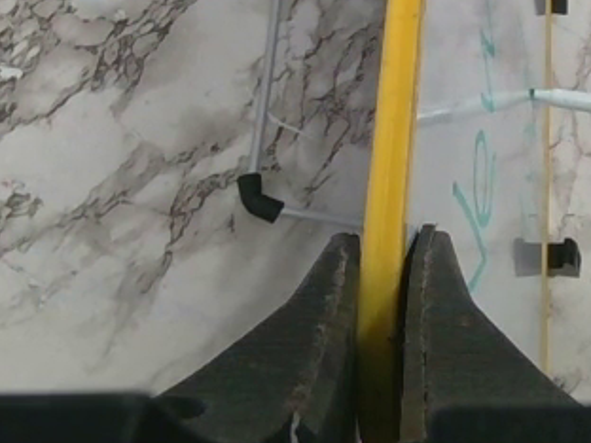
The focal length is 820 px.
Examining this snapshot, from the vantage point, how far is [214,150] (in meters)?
0.381

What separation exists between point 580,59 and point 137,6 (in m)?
0.256

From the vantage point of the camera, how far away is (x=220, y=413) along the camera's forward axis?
0.244 ft

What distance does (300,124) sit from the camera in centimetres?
39.8

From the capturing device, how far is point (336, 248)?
0.431 ft

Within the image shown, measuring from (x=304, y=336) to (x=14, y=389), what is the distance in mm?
268

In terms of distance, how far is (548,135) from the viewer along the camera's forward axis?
42.5 centimetres

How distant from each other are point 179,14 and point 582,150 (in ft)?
0.761

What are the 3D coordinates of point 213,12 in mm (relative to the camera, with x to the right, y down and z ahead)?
(-39, -101, 399)

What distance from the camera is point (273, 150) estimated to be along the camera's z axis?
391mm

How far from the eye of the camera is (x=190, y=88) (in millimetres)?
385

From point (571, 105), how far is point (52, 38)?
22.8 centimetres

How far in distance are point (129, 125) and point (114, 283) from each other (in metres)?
0.069

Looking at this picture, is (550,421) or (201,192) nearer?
(550,421)

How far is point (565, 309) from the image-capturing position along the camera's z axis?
417mm

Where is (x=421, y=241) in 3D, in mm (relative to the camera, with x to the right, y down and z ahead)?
(21, 3, 133)

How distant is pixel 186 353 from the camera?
13.92 inches

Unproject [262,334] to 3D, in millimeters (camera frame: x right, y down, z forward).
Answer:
(-3, 13, 99)

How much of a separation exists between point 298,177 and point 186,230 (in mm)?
59
